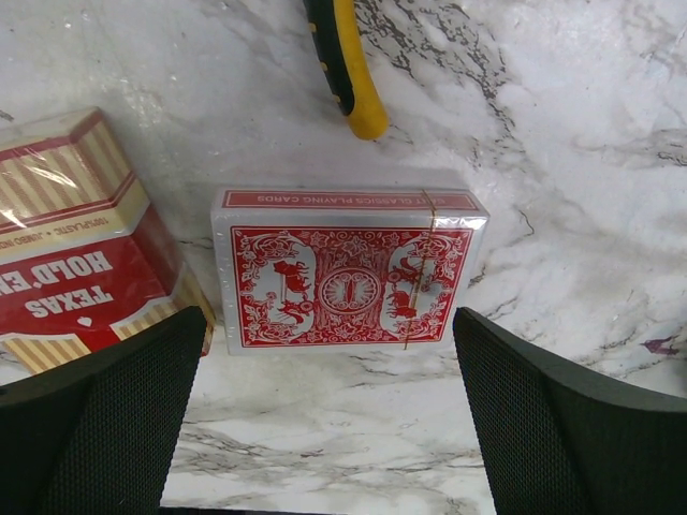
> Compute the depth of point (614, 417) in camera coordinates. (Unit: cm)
around 6.3 centimeters
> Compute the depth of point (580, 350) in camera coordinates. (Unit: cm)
around 21.8 centimeters
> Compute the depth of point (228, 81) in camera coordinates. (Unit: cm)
around 12.3 centimeters
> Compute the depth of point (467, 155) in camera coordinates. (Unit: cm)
around 14.5 centimeters
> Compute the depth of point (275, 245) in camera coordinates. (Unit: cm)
around 13.7 centimeters
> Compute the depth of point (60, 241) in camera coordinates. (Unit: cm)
around 12.5 centimeters
